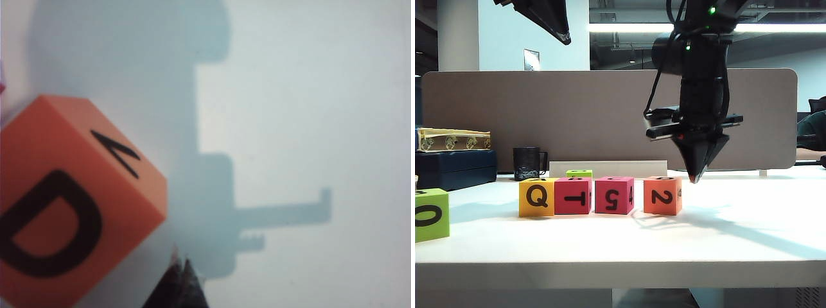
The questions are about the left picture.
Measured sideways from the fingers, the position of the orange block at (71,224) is 3.2 centimetres left.
